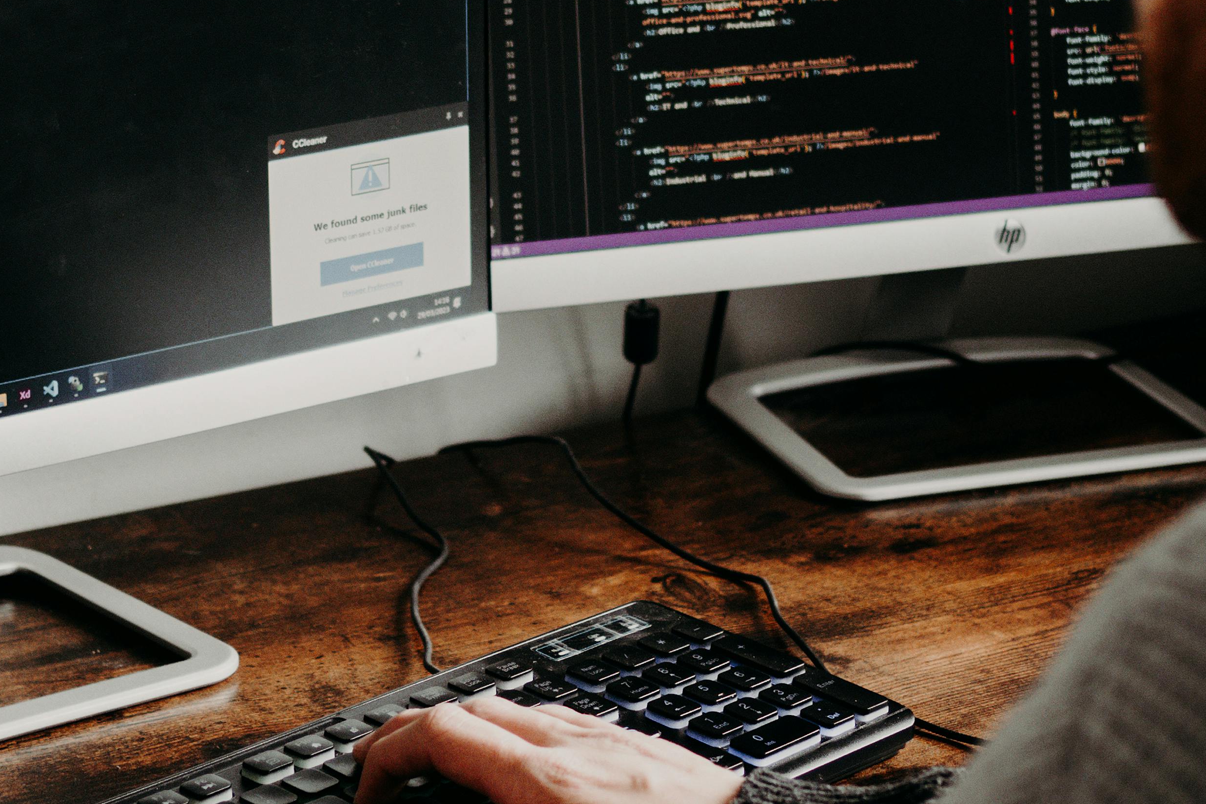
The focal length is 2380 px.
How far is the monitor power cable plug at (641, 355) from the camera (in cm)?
166.2
